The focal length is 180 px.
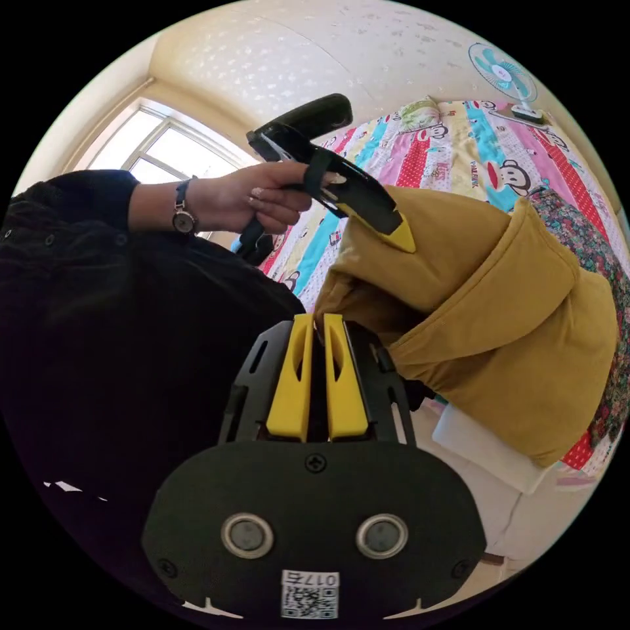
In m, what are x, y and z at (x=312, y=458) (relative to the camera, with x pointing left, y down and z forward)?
(0.001, 0.040, 0.046)

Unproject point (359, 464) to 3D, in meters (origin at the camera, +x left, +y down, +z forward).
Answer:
(-0.013, 0.042, 0.043)

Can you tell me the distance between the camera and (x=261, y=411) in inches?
2.52

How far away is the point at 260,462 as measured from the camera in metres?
0.04

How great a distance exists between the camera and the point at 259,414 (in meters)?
0.06

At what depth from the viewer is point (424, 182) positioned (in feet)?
1.31

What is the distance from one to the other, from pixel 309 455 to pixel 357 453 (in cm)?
1.4

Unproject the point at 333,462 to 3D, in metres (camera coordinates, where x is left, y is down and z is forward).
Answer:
(-0.005, 0.041, 0.044)

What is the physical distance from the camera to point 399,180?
47.6cm

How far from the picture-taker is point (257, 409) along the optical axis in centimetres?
6.4

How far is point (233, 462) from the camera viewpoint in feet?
0.14

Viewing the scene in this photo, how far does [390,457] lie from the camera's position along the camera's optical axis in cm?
4.4

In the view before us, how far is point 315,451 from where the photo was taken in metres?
0.05

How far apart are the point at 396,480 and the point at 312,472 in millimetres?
25
